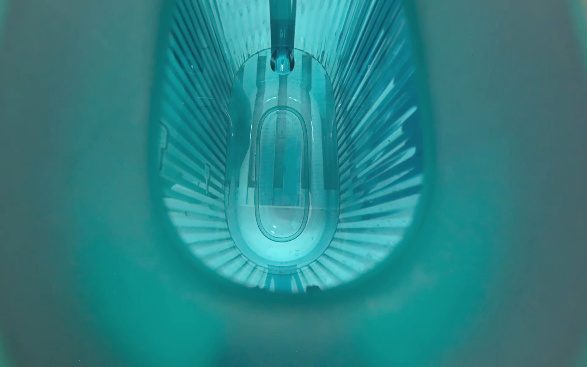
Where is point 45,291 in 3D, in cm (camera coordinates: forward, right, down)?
(5.2, -6.1, 2.5)

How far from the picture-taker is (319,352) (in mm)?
60

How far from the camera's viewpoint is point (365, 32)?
0.380ft

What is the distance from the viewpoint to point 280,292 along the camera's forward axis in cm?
9.0

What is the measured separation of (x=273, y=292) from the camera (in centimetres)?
8.9

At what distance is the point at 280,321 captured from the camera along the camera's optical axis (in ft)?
0.217

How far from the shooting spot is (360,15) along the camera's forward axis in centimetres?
11.7

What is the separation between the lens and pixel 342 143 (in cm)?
14.2

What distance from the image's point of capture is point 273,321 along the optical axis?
7.2 centimetres

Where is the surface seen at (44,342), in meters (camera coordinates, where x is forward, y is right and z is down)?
(0.047, -0.056, 0.034)

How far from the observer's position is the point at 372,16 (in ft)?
0.361
